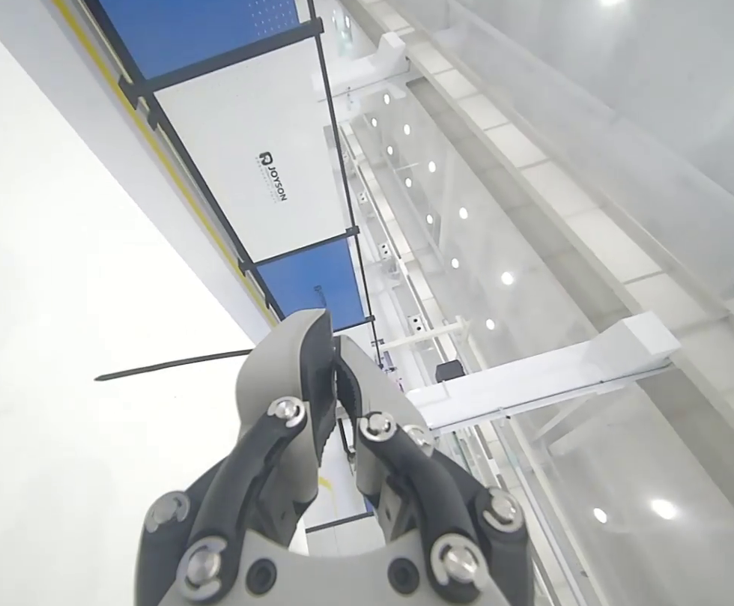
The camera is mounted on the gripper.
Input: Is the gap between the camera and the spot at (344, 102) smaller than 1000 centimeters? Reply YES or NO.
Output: YES
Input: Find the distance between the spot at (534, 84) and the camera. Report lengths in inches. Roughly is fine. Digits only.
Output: 161
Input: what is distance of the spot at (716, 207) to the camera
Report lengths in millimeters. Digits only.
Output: 2871
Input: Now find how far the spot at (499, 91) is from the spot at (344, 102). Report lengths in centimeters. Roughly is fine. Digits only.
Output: 230
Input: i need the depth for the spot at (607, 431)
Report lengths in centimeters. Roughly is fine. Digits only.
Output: 362
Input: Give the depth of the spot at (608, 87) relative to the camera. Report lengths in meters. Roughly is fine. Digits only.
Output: 3.43
